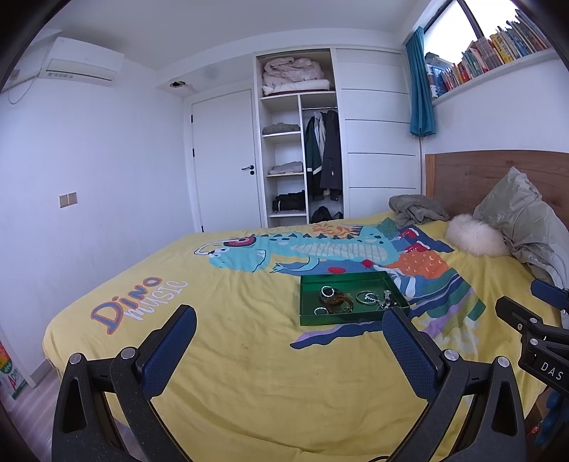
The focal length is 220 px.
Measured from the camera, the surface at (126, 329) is 47.0 cm away.
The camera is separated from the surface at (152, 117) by 174.7 cm.
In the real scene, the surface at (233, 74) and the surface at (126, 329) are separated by 255.1 cm, point to point.
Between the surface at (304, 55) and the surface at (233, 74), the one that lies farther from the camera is the surface at (233, 74).
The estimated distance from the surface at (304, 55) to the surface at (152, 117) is 171.2 cm.
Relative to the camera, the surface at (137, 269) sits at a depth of 92.3 cm.
